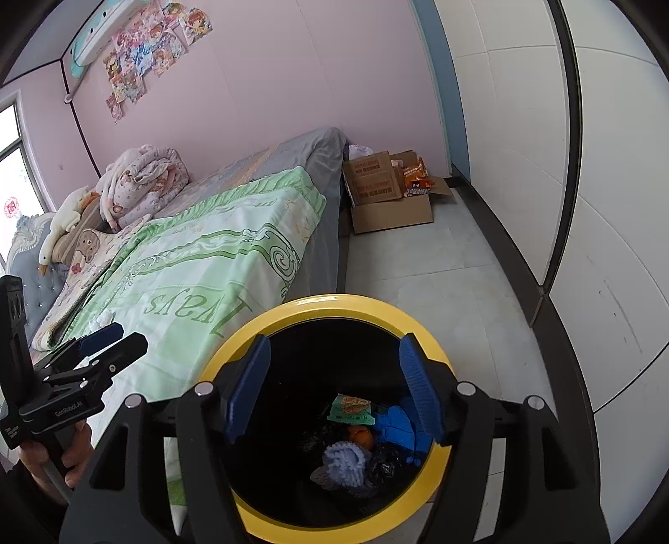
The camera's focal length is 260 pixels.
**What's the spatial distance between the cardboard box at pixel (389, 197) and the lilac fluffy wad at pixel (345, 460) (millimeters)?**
1222

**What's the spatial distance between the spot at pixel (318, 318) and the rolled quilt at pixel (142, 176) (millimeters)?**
1630

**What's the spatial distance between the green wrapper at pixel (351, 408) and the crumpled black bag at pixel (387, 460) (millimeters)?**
113

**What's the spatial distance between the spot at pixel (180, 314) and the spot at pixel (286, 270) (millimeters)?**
218

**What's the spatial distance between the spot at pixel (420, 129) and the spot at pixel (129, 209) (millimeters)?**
1933

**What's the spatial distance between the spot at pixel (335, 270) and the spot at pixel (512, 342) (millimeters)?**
638

